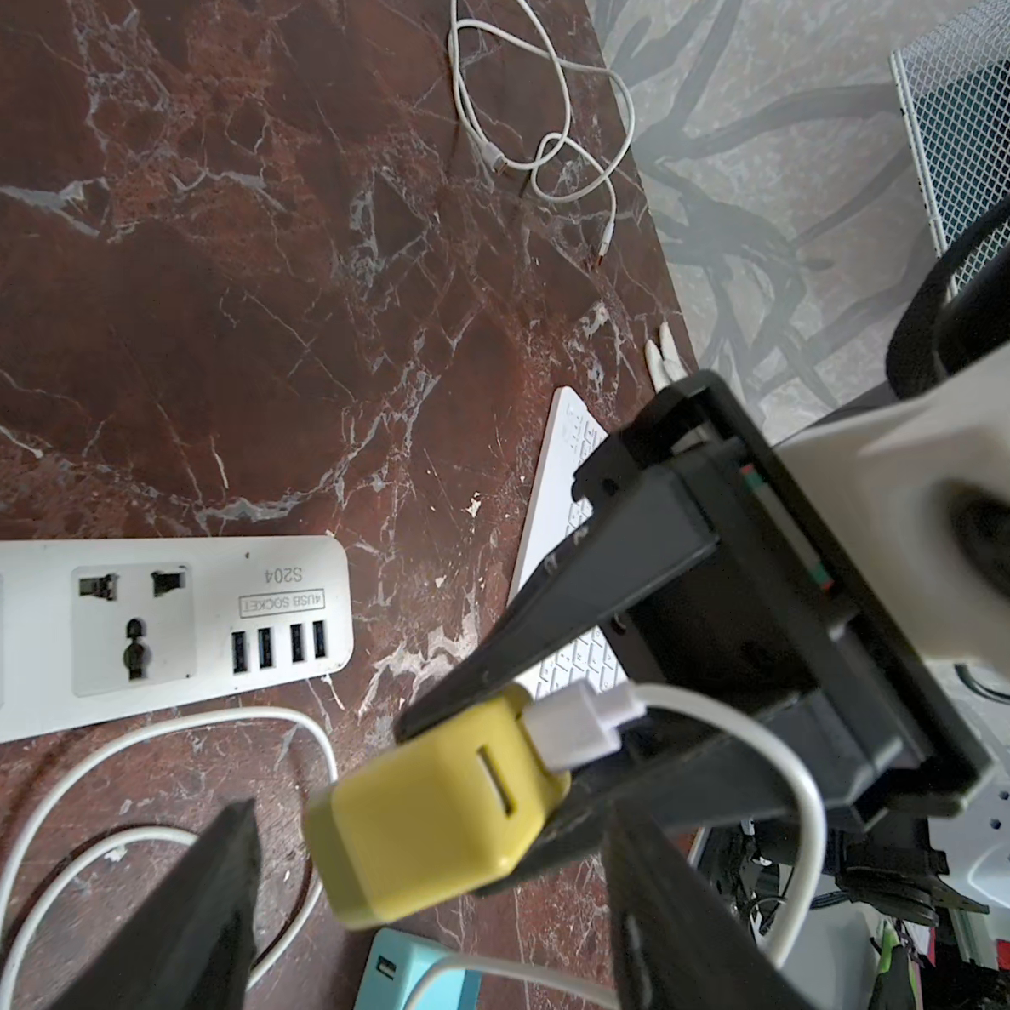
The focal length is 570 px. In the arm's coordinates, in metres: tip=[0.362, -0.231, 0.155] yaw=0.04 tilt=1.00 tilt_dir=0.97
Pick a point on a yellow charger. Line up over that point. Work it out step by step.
Yellow charger: at (436, 814)
Spot straight below the gripper: (354, 808)
Error right in the image ≈ 0.009 m
Error up in the image ≈ 0.000 m
Image right, in the arm's axes = (cos(yaw), sin(yaw)) = (cos(0.04), sin(0.04)) = (0.999, 0.040)
Image up, in the arm's axes = (-sin(yaw), cos(yaw)) = (-0.040, 0.999)
Move = error right × image right + error up × image up = 0.009 × (0.999, 0.040) + 0.000 × (-0.040, 0.999) = (0.009, 0.000) m
New position = tip + move = (0.362, -0.231) + (0.009, 0.000) = (0.371, -0.231) m
Distance to move = √(0.009² + 0.000²) = 0.009 m
Lined up already (within 0.02 m)? 0.009 < 0.02, so yes
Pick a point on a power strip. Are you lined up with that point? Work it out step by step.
Power strip: at (16, 643)
Spot straight below the gripper: (354, 808)
Error right in the image ≈ -0.047 m
Error up in the image ≈ 0.032 m
Image right, in the arm's axes = (cos(yaw), sin(yaw)) = (cos(0.04), sin(0.04)) = (0.999, 0.040)
Image up, in the arm's axes = (-sin(yaw), cos(yaw)) = (-0.040, 0.999)
Move = error right × image right + error up × image up = -0.047 × (0.999, 0.040) + 0.032 × (-0.040, 0.999) = (-0.048, 0.030) m
New position = tip + move = (0.362, -0.231) + (-0.048, 0.030) = (0.314, -0.201) m
Distance to move = √((-0.048)² + 0.030²) = 0.057 m
Lined up (within 0.02 m)? 0.057 ≥ 0.02, so no
